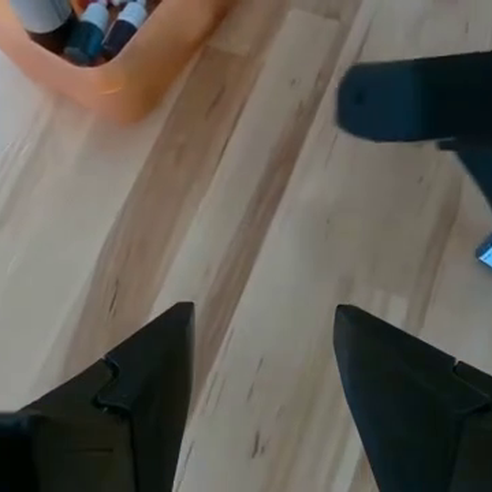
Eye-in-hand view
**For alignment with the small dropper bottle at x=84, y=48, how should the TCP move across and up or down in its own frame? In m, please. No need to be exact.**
left 0.10 and up 0.08

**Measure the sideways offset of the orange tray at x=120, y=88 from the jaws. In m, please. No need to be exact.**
left 0.07

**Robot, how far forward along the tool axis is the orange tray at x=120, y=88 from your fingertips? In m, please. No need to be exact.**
0.16

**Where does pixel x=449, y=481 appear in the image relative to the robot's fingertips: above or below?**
below

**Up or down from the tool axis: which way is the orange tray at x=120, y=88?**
up

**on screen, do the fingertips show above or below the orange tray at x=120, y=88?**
below

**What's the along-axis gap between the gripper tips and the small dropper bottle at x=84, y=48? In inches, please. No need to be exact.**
8

